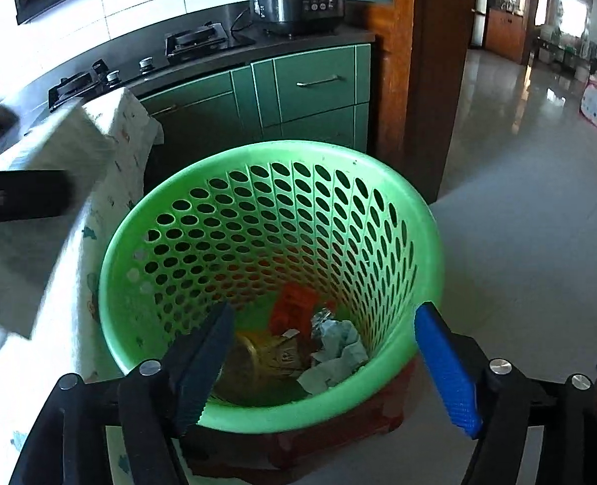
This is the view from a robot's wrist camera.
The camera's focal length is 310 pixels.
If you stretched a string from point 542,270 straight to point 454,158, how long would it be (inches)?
Roughly 32.6 in
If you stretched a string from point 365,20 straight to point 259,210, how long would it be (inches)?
Roughly 34.5 in
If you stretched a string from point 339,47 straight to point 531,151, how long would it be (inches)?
Roughly 65.3 in
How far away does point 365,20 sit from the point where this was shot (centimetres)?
Roughly 81.0 cm
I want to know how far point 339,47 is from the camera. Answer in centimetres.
Roughly 76.7 cm
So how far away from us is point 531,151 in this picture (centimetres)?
Roughly 156.7 cm
